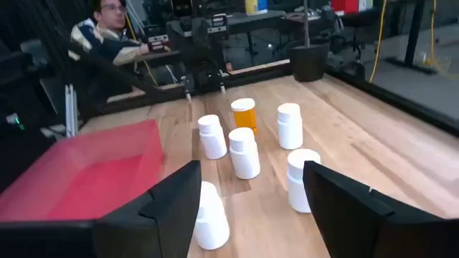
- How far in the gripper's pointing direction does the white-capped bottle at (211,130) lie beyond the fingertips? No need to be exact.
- Roughly 27 cm ahead of the tips.
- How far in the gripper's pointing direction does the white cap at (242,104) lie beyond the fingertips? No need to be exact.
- Roughly 33 cm ahead of the tips.
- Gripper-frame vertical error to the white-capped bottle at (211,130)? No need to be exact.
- It's 8 cm down.
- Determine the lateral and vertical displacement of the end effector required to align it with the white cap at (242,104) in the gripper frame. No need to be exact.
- It's 1 cm right and 6 cm down.
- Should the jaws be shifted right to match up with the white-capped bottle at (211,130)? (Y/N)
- N
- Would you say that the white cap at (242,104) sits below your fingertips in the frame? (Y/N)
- N.
